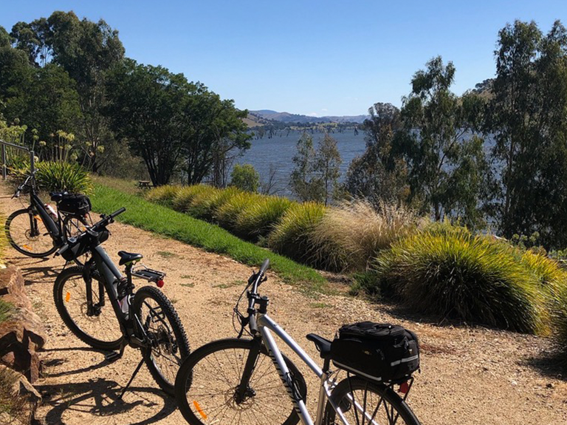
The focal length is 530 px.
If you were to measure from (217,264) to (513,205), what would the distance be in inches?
1072

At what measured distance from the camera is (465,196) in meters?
32.8

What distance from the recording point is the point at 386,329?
2477mm

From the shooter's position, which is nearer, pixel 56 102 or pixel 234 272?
pixel 234 272

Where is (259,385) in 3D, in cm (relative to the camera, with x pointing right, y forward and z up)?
(-15, 341, -112)

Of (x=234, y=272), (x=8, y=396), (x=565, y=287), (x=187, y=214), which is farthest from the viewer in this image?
(x=187, y=214)

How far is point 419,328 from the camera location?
681 cm

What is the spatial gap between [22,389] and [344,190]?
47.9 meters

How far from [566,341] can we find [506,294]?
1.59 meters

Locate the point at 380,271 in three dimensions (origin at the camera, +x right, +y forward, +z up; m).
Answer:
(1.60, 8.69, -0.97)

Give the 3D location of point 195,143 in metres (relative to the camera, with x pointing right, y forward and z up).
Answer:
(-7.10, 42.55, 5.56)

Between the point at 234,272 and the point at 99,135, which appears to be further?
the point at 99,135

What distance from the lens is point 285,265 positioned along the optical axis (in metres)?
9.52

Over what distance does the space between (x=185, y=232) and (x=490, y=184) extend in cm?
2751

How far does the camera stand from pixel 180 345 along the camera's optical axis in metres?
3.90

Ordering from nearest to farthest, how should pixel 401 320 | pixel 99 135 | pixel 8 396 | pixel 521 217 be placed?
pixel 8 396, pixel 401 320, pixel 521 217, pixel 99 135

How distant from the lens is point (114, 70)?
4096 cm

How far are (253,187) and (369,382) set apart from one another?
50.4 metres

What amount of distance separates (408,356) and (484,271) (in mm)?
5329

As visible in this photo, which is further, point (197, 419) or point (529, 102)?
point (529, 102)

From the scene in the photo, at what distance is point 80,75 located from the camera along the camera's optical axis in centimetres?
5179

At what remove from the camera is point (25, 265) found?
24.5ft

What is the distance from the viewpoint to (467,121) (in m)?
34.5
